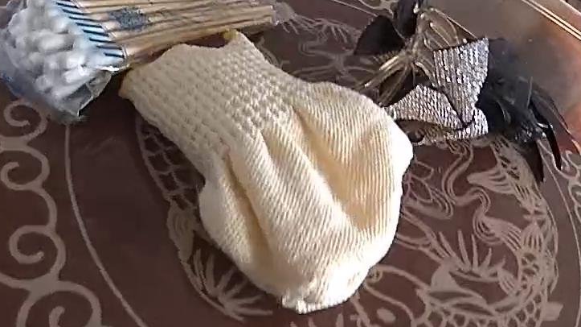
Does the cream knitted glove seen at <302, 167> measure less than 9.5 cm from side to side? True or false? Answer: true
